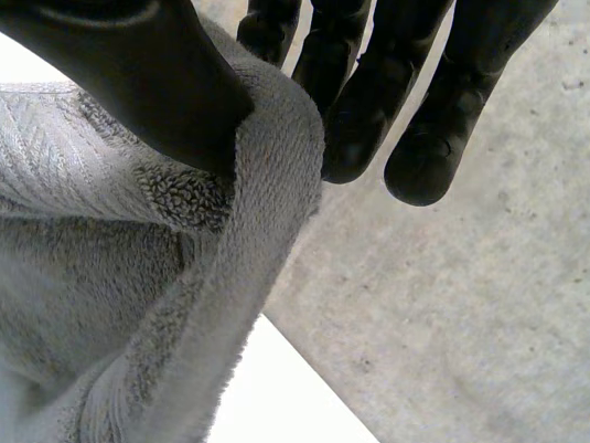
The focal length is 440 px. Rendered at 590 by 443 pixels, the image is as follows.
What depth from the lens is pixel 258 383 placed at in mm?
636

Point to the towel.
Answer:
(156,234)

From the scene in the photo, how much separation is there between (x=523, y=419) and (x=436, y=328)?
156mm

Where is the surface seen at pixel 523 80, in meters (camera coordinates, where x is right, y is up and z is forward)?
(0.318, 0.197, 0.605)

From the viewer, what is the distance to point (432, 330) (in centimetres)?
65.2

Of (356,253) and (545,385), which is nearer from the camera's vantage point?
(545,385)

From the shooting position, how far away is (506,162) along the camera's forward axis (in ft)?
2.008

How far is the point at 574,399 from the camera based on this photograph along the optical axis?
1.866 ft

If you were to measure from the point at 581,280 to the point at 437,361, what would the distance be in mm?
222

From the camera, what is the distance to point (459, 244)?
639 millimetres

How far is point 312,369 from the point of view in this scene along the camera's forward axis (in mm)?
741

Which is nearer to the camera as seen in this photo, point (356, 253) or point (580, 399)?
point (580, 399)

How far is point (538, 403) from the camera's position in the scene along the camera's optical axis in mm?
586

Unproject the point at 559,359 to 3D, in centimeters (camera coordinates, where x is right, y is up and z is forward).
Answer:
(34.5, -18.0, 57.7)

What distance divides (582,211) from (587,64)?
0.633ft

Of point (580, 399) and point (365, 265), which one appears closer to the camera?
point (580, 399)

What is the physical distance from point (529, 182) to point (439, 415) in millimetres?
357

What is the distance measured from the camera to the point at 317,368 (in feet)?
2.424
